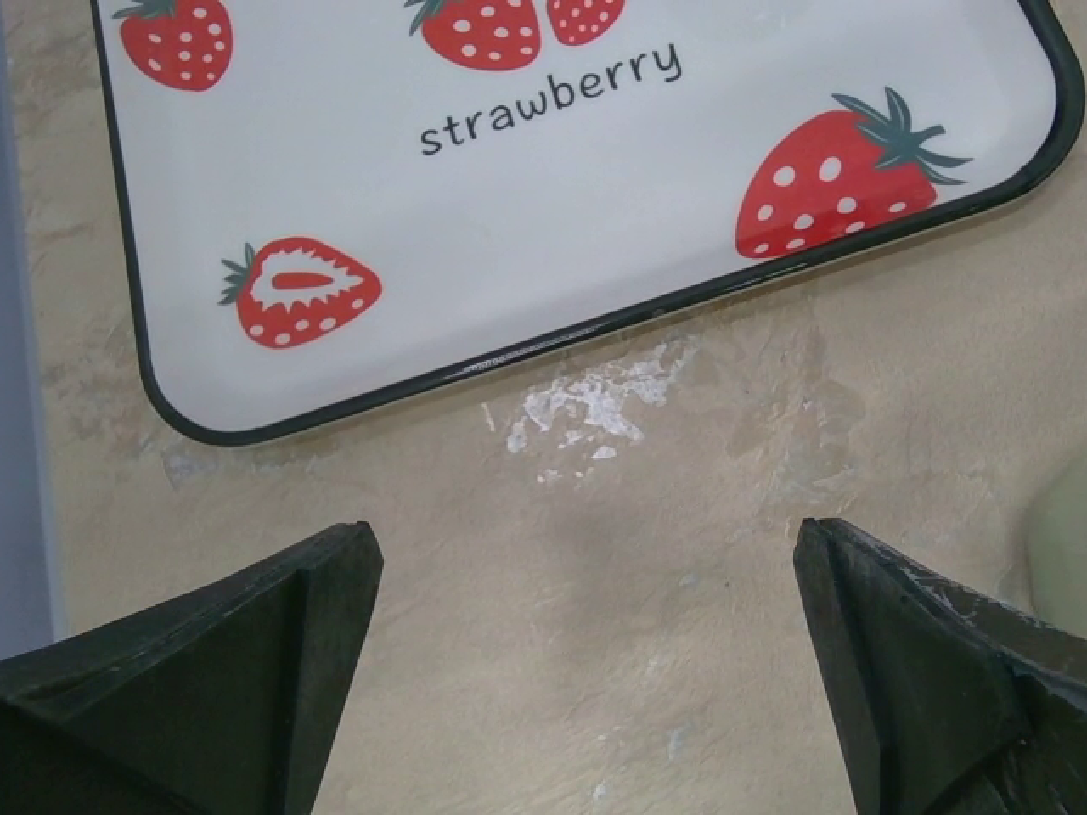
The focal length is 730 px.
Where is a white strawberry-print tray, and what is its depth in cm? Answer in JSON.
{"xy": [576, 223], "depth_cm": 27.5}
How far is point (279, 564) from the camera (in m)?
0.114
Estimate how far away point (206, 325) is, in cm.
28.7
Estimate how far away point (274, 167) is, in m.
0.299
